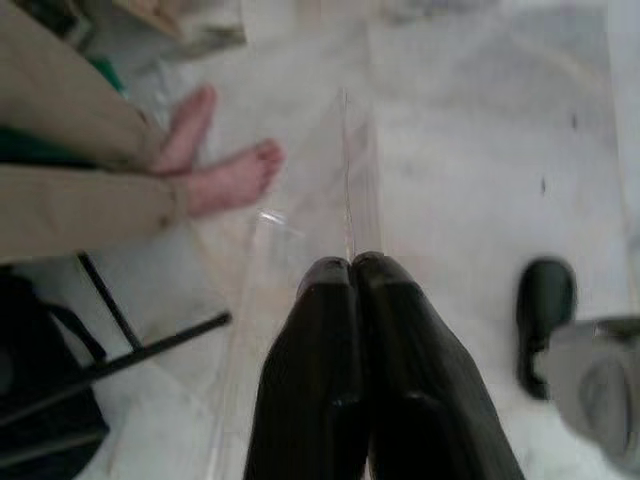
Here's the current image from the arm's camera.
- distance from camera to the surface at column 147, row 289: 87.5 centimeters
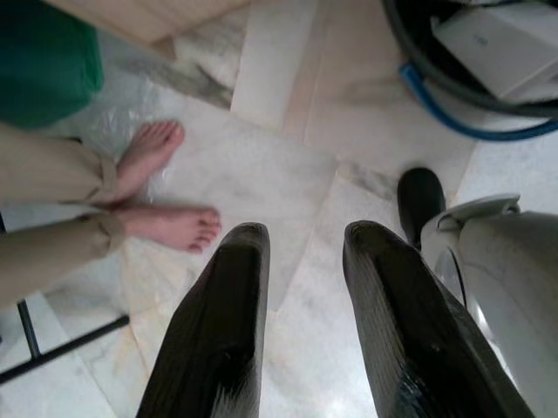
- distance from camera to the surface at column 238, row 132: 68.3 centimeters
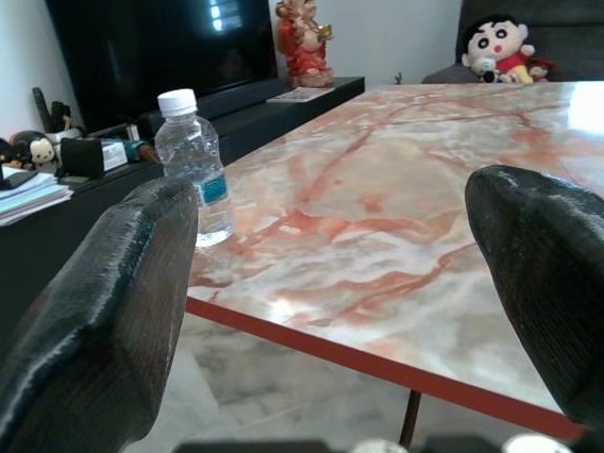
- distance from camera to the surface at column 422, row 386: 23.7 centimeters
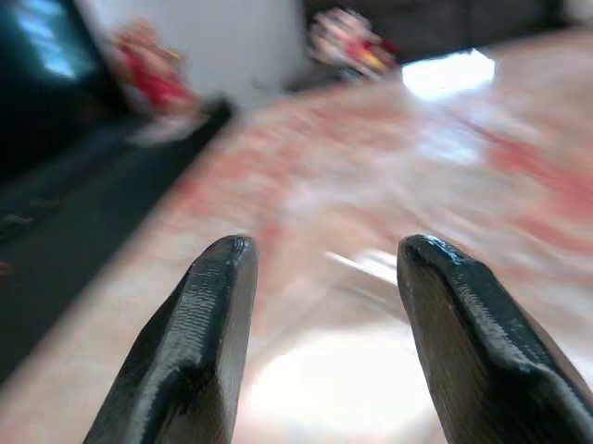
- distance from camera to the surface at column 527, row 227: 26.3 centimeters
